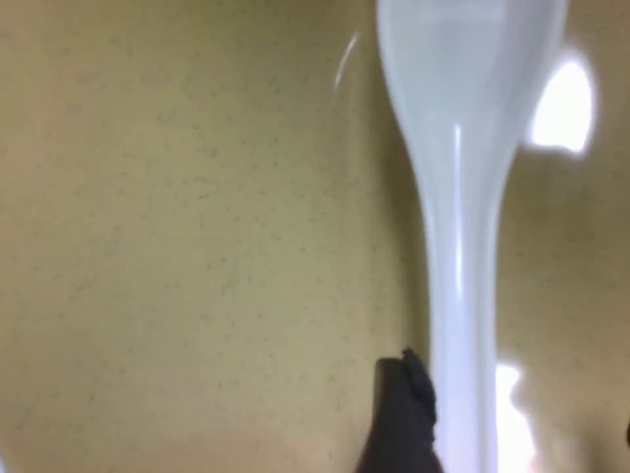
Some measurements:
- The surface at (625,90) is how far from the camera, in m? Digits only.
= 0.163
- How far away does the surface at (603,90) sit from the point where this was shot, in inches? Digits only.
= 6.4
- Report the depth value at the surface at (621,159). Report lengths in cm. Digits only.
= 16.8
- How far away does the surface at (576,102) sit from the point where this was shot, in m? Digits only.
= 0.165
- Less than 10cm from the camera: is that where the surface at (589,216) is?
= no
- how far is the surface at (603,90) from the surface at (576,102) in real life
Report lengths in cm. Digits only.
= 0.7
